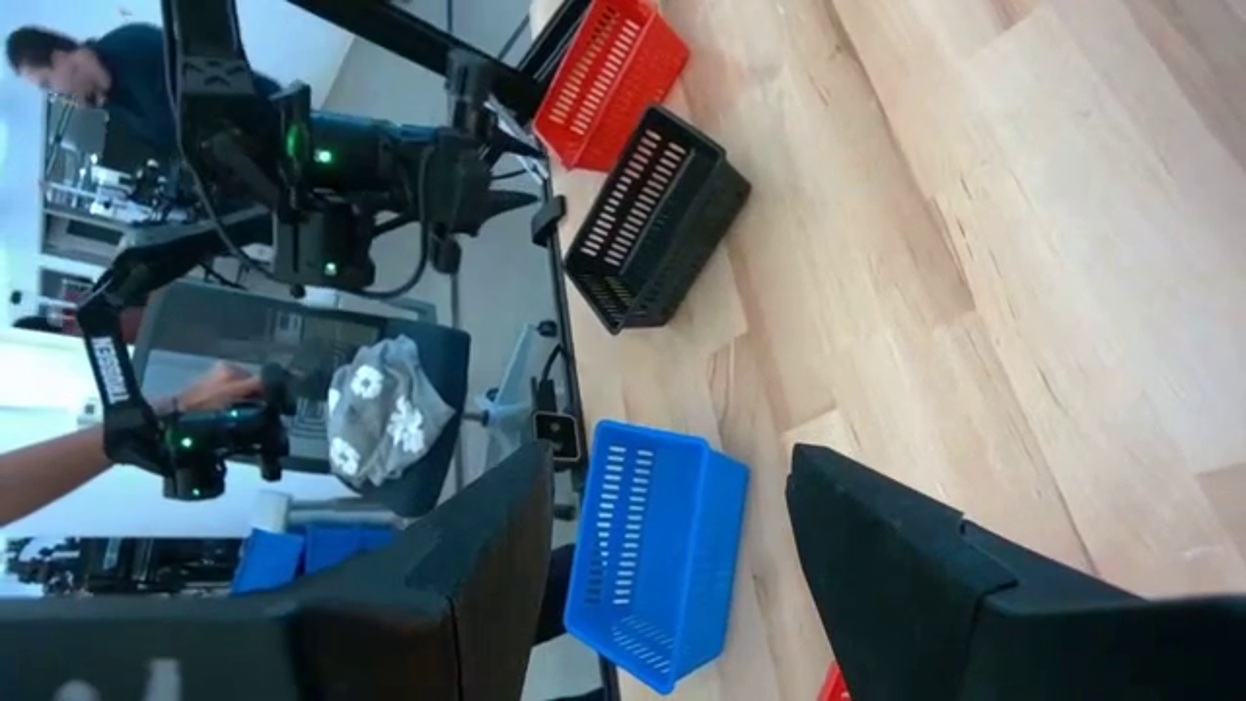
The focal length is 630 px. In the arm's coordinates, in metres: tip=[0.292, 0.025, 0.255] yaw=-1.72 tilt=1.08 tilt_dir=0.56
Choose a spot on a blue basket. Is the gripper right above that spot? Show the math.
Blue basket: at (664, 489)
Where the gripper would land: (1125, 543)
Error right in the image ≈ -0.272 m
Error up in the image ≈ 0.057 m
Image right, in the arm's axes = (cos(yaw), sin(yaw)) = (cos(-1.72), sin(-1.72)) = (-0.149, -0.989)
Image up, in the arm's axes = (-sin(yaw), cos(yaw)) = (0.989, -0.149)
Move = error right * image right + error up * image up = -0.272 * (-0.149, -0.989) + 0.057 * (0.989, -0.149) = (0.097, 0.261) m
Target = tip + move = (0.292, 0.025) + (0.097, 0.261) = (0.389, 0.286) m
Distance to move = sqrt(0.097^2 + 0.261^2) = 0.278 m
Lined up (within 0.02 m)? 0.278 >= 0.02, so no
